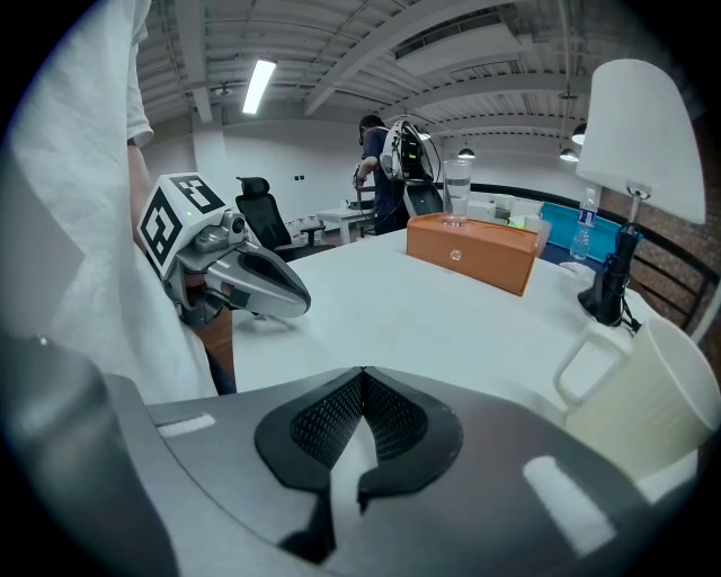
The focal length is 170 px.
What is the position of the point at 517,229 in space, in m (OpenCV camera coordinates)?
(0.318, -0.113, 0.267)

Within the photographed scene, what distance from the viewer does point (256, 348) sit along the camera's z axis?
17.5 centimetres

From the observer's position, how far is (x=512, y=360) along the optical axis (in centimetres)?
12.8

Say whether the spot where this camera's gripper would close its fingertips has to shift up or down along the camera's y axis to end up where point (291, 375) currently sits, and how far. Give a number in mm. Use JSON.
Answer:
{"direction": "down", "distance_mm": 34}

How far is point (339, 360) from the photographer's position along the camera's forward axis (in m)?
0.159

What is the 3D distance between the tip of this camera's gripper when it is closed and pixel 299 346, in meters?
0.096

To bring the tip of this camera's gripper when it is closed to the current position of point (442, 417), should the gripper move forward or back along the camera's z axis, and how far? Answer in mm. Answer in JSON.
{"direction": "back", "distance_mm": 55}

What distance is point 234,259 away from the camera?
5.95 inches

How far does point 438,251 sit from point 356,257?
0.590ft

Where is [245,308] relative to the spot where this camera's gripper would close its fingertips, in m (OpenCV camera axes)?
(-0.110, -0.029, 0.043)

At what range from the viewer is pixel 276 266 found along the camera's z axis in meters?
0.192

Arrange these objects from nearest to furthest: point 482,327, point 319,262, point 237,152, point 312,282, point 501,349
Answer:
point 501,349, point 482,327, point 312,282, point 319,262, point 237,152

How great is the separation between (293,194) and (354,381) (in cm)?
380.4

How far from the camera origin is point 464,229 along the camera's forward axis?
0.286 meters

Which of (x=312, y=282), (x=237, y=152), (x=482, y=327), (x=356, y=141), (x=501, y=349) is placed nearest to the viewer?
(x=501, y=349)

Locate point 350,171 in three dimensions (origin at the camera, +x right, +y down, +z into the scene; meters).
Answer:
(-0.258, -2.624, 3.535)

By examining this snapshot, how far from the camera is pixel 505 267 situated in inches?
8.38

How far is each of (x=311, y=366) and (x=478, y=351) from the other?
167 millimetres

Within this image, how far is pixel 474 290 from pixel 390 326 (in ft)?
0.504

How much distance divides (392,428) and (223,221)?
234mm

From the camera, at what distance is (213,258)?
13.3 cm

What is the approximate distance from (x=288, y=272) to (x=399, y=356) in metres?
0.159

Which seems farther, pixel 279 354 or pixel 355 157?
pixel 355 157

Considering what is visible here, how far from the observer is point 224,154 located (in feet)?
6.826

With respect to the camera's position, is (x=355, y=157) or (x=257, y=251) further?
(x=355, y=157)

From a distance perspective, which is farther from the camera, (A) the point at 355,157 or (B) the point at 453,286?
(A) the point at 355,157

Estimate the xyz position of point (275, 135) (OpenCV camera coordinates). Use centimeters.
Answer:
(-171.9, -295.8, 251.7)
